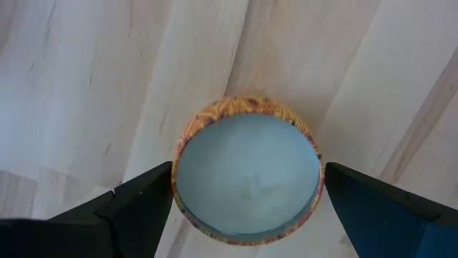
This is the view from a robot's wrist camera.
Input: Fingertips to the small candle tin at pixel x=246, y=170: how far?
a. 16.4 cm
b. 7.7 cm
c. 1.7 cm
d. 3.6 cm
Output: c
